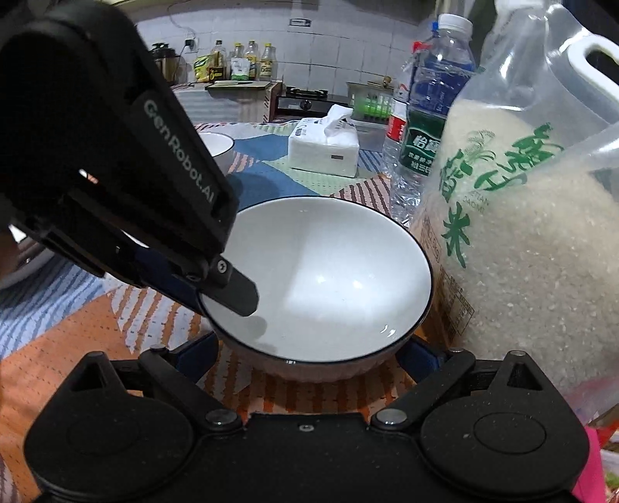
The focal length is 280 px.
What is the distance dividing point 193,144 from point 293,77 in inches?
69.60

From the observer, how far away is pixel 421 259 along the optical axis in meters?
0.146

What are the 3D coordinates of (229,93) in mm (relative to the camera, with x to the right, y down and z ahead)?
(-351, -808, 1116)

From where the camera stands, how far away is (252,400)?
0.477 feet

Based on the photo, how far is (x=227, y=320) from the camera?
14.3 centimetres

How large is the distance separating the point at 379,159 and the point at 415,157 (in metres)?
0.221

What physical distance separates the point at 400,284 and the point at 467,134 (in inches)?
4.02

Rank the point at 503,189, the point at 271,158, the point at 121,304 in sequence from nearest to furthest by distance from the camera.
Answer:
the point at 503,189
the point at 121,304
the point at 271,158

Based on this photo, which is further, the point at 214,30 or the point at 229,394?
the point at 214,30

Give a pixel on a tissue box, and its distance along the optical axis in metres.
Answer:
[323, 149], 0.368 metres

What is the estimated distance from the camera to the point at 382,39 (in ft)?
4.165

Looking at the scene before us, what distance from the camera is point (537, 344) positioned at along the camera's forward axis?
3.76 inches

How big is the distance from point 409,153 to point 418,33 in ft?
5.578

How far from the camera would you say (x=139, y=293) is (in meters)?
0.193

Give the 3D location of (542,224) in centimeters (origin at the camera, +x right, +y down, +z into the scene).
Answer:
(9.8, -1.8, 8.9)

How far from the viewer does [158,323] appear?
17.6 cm

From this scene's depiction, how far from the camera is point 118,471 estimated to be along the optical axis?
34 millimetres

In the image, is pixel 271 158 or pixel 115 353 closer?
pixel 115 353
